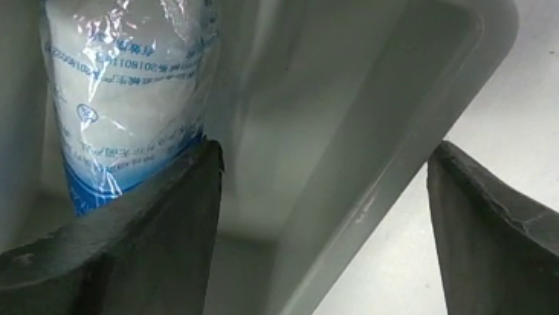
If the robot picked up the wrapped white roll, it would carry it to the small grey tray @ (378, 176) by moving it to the right in the frame.
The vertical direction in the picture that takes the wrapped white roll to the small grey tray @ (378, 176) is down.
